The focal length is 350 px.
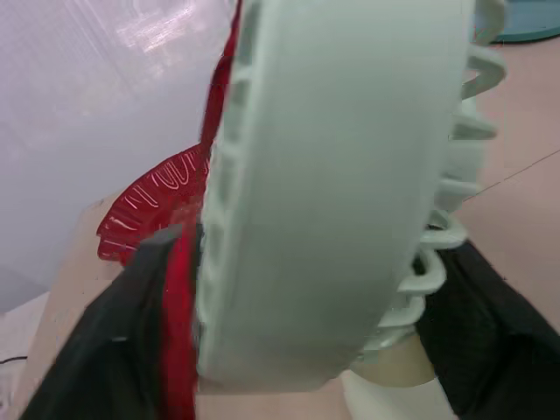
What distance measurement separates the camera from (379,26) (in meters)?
0.054

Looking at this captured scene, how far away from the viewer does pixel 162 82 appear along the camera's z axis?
2.179 ft

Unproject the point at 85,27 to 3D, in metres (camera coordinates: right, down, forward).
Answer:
(-0.336, -0.314, 0.590)

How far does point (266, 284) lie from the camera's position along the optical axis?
2.40 inches

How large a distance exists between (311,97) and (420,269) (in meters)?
0.038

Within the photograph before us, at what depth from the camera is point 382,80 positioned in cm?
5.5

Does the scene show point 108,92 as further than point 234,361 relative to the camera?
Yes

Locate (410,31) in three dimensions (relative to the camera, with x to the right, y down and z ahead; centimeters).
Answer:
(2.1, -2.9, 5.5)

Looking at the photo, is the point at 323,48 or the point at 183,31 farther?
the point at 183,31

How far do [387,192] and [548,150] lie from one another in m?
0.348

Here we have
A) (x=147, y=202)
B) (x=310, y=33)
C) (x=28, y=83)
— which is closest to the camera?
(x=310, y=33)

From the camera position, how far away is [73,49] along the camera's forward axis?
0.601m

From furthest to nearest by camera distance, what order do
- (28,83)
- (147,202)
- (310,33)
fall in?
(28,83)
(147,202)
(310,33)

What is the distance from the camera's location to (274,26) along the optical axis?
0.052 metres

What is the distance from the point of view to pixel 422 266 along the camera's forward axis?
66 mm

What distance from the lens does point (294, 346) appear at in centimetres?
6.3

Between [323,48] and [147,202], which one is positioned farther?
[147,202]

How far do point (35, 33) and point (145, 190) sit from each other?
0.361m

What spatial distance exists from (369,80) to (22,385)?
1.357 feet

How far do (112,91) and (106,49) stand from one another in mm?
73

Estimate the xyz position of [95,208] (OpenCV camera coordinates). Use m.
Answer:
(-0.312, -0.001, 0.583)

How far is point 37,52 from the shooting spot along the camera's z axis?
1.934 ft

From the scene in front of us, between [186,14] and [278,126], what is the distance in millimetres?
684
